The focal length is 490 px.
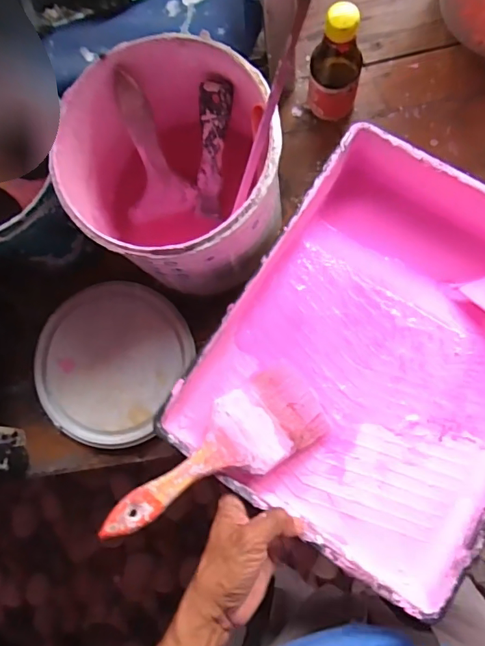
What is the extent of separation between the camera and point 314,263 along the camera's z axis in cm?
48.9

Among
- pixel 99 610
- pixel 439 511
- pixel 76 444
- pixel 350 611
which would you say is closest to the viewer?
pixel 439 511

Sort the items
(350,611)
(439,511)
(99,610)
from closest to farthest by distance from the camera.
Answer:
(439,511)
(350,611)
(99,610)

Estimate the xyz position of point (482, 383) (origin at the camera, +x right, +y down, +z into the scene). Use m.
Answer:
(0.226, 0.057, 0.457)

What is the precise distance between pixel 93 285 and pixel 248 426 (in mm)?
268

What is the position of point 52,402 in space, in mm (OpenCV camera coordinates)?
(-213, 90, 546)

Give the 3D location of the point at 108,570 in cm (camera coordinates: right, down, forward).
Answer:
(-34.9, 64.7, 126.9)

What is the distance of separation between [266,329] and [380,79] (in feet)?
1.080

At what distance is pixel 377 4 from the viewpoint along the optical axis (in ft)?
1.865

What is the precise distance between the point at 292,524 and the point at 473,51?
53.5 centimetres

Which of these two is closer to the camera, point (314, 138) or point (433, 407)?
point (433, 407)

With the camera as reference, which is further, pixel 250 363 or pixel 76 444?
pixel 76 444

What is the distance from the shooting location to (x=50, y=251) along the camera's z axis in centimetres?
50.1

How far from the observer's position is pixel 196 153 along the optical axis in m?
0.464

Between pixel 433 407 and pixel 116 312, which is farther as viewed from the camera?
pixel 116 312

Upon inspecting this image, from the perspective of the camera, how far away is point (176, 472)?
388 millimetres

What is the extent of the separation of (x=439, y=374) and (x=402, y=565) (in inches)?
6.72

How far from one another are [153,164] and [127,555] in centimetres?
113.4

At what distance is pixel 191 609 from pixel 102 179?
0.384m

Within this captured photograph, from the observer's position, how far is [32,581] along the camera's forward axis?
1.294m

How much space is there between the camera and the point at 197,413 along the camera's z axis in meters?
0.449

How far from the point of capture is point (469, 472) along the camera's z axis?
43.8cm

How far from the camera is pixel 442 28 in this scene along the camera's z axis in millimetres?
554
